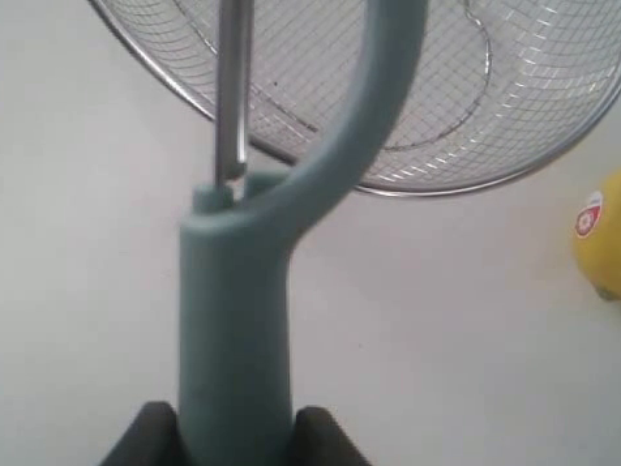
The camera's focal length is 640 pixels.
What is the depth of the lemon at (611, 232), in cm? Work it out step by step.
Real size ~ 5.6 cm
Endpoints: (611, 174), (611, 298)
Size in the image = 298 - 174 = 124 px
Distance = focal length * real size / size in the image = 640 * 5.6 / 124 = 28.9 cm
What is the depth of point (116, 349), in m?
0.33
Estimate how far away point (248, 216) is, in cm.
9.2
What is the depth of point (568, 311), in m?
0.32
